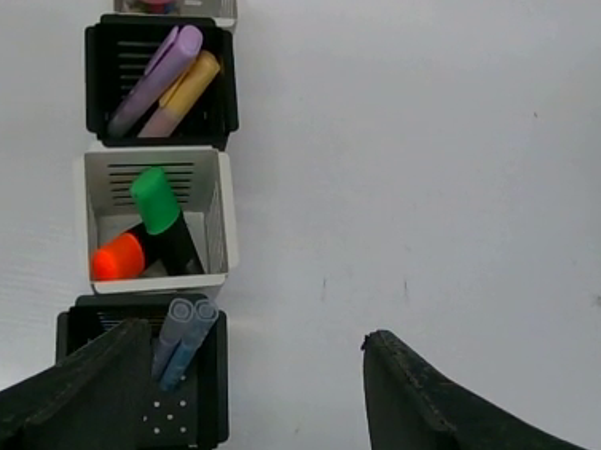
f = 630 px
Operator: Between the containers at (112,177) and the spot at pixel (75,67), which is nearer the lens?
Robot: The containers at (112,177).
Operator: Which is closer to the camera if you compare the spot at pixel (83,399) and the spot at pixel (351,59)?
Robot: The spot at pixel (83,399).
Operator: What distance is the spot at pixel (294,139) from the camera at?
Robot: Approximately 49.6 centimeters.
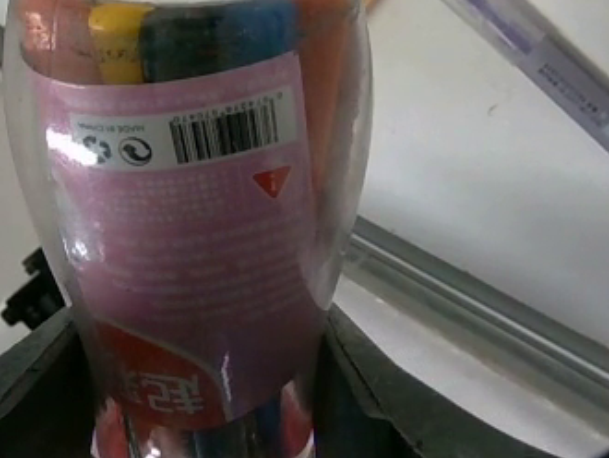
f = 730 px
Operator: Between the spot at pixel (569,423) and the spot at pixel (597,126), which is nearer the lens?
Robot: The spot at pixel (597,126).
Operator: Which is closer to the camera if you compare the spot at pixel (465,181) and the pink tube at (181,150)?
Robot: The pink tube at (181,150).
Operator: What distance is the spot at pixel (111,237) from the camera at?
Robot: Approximately 9.2 centimeters.
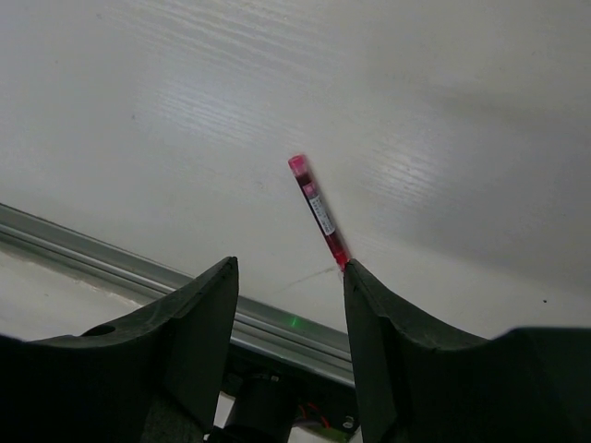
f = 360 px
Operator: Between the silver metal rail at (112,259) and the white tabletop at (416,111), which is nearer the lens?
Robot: The white tabletop.
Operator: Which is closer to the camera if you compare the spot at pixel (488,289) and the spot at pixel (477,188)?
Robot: The spot at pixel (477,188).
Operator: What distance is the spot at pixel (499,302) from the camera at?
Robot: Approximately 25.9 centimeters.
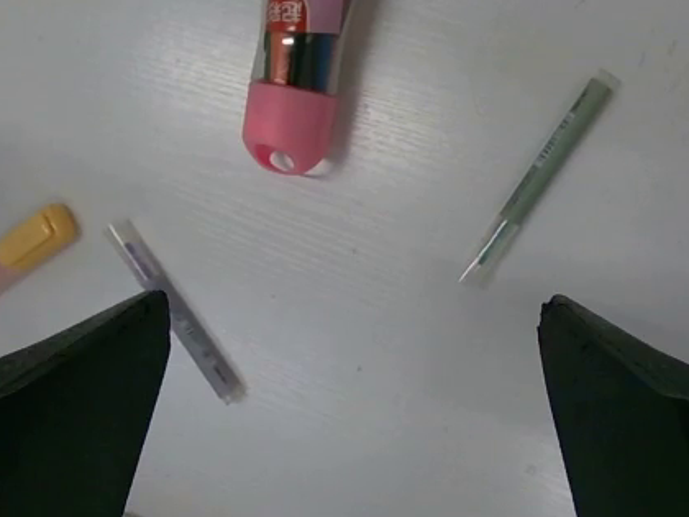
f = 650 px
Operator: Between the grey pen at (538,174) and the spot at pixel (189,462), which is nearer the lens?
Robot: The grey pen at (538,174).
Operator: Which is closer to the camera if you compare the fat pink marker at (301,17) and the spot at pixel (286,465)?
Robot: The fat pink marker at (301,17).
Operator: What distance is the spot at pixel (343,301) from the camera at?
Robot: Approximately 34.0 centimeters.
